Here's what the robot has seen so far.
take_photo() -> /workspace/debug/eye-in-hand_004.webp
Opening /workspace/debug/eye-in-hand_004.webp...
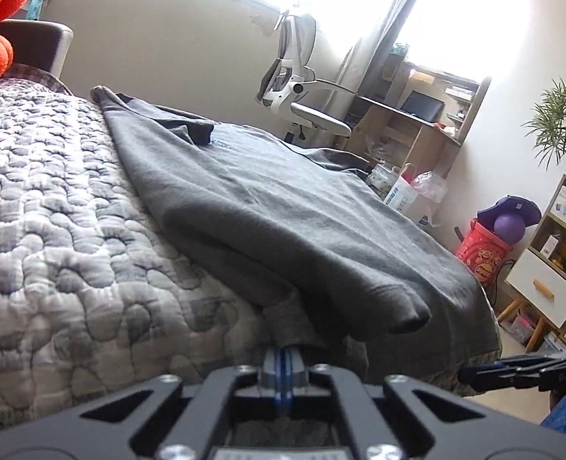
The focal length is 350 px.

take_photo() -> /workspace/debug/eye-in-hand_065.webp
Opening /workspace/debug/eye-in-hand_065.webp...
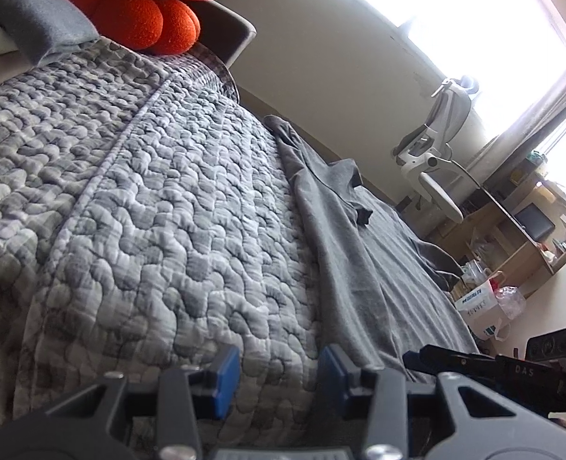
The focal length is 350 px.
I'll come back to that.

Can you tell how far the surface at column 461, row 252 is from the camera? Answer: It's about 2427 mm away.
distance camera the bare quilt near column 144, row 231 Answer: Approximately 214 mm.
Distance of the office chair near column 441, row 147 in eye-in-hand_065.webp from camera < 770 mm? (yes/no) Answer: No.
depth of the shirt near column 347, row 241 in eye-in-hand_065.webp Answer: The depth is 396 mm.
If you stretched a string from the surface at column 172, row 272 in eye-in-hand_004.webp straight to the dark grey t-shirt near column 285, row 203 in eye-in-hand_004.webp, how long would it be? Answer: Approximately 152 mm.
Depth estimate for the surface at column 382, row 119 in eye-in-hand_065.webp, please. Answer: Depth: 2367 mm.
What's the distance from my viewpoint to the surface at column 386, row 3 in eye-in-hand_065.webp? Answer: Around 1954 mm.
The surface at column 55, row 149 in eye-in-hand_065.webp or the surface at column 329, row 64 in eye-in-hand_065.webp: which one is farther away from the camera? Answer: That would be the surface at column 329, row 64 in eye-in-hand_065.webp.
